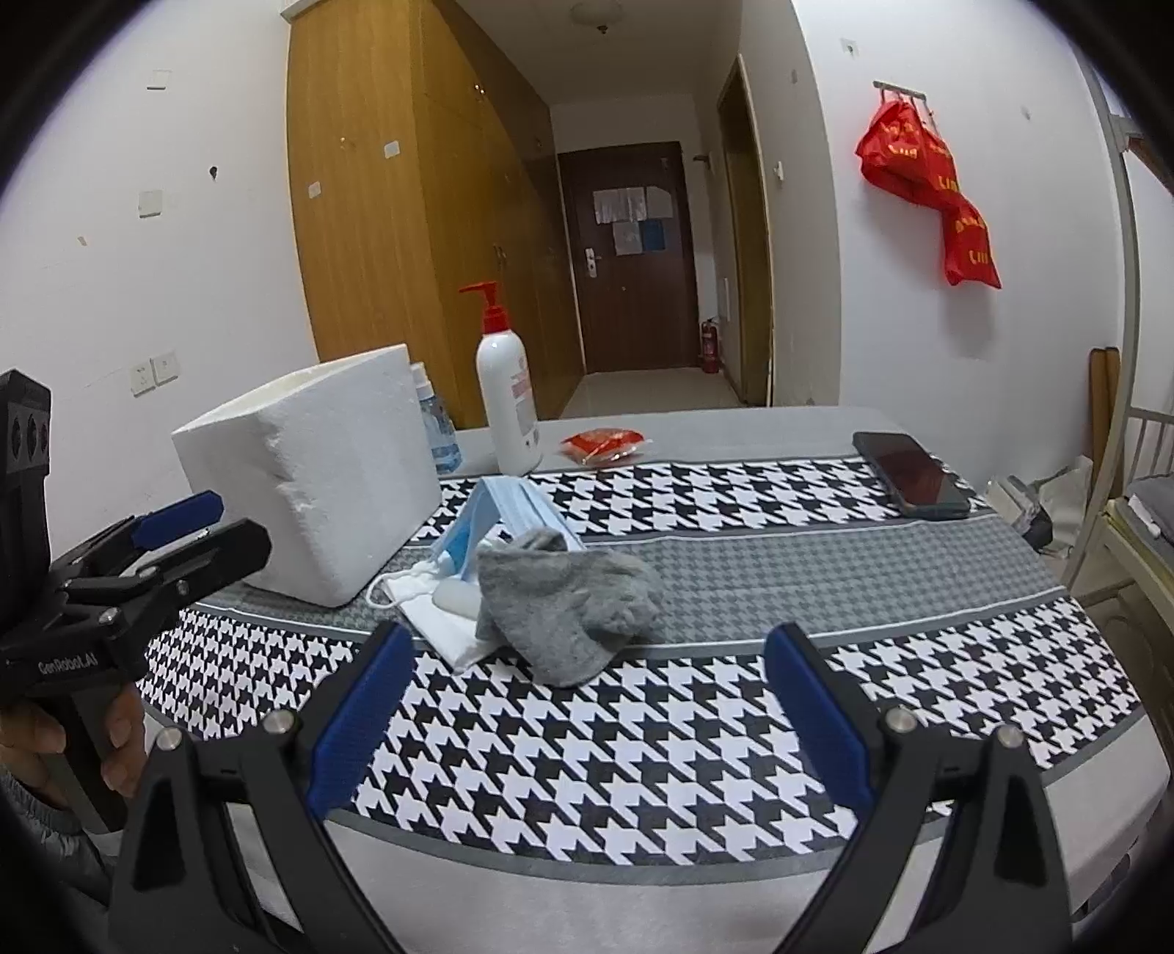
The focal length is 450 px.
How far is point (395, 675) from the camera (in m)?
0.097
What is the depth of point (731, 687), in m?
0.206
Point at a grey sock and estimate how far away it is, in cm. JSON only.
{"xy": [569, 610], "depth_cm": 23.2}
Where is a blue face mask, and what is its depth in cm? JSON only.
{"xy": [511, 501], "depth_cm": 28.8}
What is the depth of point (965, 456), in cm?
119.8
